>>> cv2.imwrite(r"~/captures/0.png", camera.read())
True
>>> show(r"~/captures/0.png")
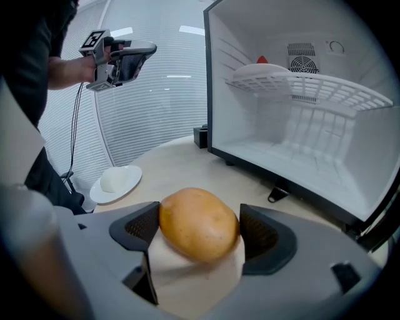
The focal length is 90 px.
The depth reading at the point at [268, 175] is 15.5cm.
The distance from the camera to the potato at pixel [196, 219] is 6.1cm.
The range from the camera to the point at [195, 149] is 39.6cm.
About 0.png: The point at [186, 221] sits 6.1cm from the camera.
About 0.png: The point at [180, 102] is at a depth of 68.0cm.
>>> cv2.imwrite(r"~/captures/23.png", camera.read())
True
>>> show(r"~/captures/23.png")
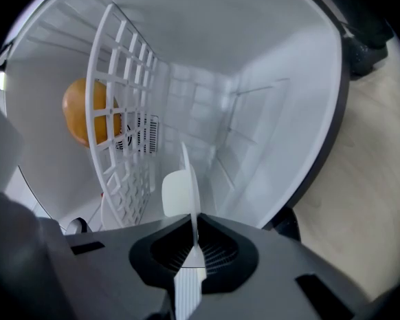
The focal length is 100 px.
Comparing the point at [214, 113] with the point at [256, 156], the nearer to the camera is the point at [256, 156].
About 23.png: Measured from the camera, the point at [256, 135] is 11.7cm away.
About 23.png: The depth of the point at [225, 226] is 7.3cm.
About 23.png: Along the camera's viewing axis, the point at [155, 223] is 7.5cm out.
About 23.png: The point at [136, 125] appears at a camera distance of 15.4cm.
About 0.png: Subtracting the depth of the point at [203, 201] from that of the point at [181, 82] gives 54.3cm.
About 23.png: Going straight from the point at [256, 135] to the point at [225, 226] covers 10.6cm.
